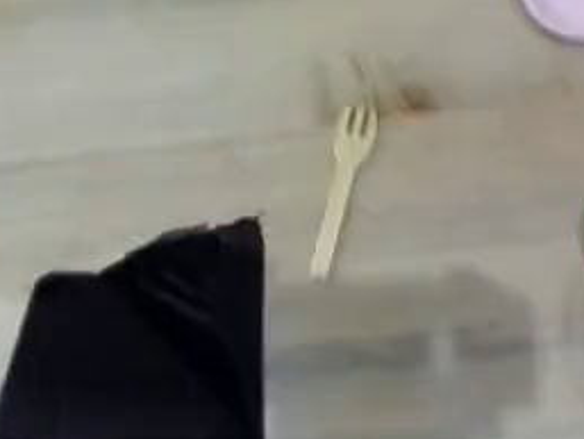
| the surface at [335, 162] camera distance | 20.5 in |
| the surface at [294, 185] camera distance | 20.4 in |
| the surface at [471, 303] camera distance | 20.1 in |
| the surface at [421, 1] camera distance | 21.1 in |
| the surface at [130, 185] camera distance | 20.4 in |
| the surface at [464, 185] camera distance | 20.5 in |
